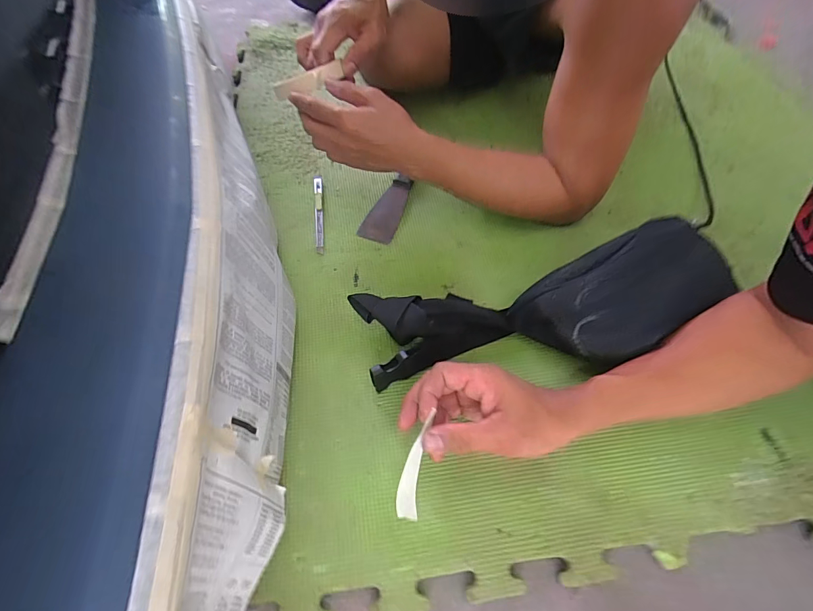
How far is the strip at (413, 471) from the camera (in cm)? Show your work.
Edge pixels: (432, 409), (412, 521)
Physical size across the view ≈ 9.6 cm
Apparent size = √((432 − 412)² + (521 − 409)²) = 114 px
Focal length ≈ 390 px
Depth = focal length × physical size / apparent size = 390 × 9.6 / 114 = 32.8 cm
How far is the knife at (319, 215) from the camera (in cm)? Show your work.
Edge pixels: (317, 175), (320, 254)
Physical size across the view ≈ 10.7 cm
Apparent size = √((320 − 317)² + (254 − 175)²) = 79 px
Depth = focal length × physical size / apparent size = 390 × 10.7 / 79 = 52.8 cm
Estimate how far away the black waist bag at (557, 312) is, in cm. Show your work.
Edge pixels: (369, 372), (735, 281)
Physical size across the view ≈ 39.3 cm
Apparent size = √((735 − 369)² + (372 − 281)²) = 377 px
Depth = focal length × physical size / apparent size = 390 × 39.3 / 377 = 40.7 cm
